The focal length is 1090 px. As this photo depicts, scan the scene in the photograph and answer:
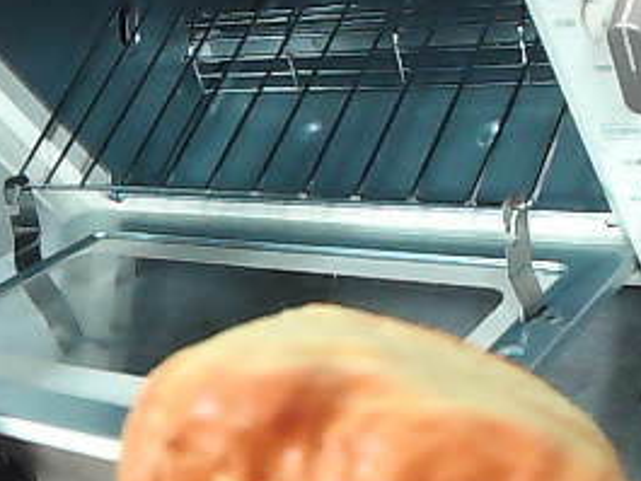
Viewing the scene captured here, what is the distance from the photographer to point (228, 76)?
579 millimetres

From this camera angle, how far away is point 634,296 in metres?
0.418

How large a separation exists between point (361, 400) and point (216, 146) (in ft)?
1.584

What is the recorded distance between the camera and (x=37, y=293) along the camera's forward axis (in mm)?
530

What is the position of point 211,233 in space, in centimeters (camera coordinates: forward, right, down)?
(51.0, -5.0, -0.3)

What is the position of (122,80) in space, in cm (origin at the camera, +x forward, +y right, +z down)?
(54.1, -9.5, -7.6)

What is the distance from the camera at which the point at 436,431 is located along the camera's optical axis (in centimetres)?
8.5

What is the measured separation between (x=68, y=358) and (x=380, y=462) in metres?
0.462

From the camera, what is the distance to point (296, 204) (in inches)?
18.14

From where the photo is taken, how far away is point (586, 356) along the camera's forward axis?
412 mm

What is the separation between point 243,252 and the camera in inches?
19.58

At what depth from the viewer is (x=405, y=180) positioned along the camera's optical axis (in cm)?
50.0

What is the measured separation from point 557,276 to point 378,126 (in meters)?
0.159

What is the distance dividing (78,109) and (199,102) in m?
0.075

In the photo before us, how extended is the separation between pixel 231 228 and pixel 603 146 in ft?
0.690

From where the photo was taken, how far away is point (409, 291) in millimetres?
467

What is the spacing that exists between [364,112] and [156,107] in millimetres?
106

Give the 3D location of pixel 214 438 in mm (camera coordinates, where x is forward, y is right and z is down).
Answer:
(87, -9, 16)
